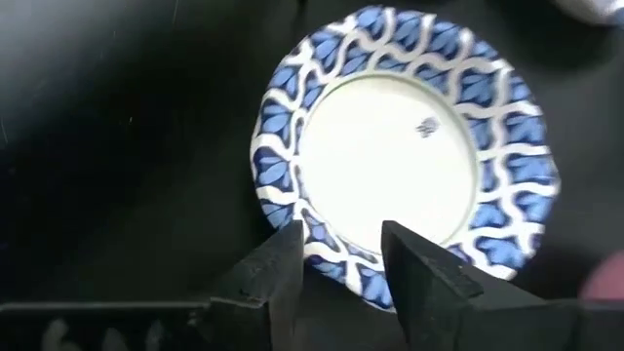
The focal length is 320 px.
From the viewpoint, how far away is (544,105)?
0.265m

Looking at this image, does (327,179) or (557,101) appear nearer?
(327,179)

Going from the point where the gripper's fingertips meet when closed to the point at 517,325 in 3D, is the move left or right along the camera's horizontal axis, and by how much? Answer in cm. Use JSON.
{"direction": "right", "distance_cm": 1.9}

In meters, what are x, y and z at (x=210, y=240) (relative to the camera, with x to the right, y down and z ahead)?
(-0.065, 0.038, 0.195)

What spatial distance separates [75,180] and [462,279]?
0.214 metres

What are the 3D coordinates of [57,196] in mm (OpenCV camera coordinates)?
(-152, 10, 185)

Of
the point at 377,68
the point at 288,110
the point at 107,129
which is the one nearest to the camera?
the point at 288,110

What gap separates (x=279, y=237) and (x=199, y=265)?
0.407 ft

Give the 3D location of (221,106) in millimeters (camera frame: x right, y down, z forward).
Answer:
(-63, -49, 213)

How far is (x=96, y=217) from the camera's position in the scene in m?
0.186

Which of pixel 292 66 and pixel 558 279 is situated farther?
pixel 558 279

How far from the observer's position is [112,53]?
0.206 metres

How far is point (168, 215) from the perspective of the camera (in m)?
0.194

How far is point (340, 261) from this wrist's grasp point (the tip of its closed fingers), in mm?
57

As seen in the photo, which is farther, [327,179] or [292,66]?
[327,179]

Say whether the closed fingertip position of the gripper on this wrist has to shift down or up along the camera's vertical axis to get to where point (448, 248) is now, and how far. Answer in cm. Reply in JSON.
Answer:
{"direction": "down", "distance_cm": 2.5}

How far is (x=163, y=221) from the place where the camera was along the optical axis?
7.58 inches

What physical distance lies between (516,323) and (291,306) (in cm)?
5.1

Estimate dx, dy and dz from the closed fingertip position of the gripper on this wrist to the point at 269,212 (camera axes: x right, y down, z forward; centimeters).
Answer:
(-3.3, -0.2, 5.2)

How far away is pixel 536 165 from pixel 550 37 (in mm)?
164

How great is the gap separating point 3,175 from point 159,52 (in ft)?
0.384

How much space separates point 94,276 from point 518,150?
272 millimetres

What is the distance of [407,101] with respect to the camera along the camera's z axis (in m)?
0.232

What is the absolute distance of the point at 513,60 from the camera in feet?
0.883

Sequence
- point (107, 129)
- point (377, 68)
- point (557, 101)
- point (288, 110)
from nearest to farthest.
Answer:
point (288, 110) < point (107, 129) < point (377, 68) < point (557, 101)

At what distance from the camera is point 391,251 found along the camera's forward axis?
3.70 inches

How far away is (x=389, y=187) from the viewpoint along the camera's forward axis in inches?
8.51
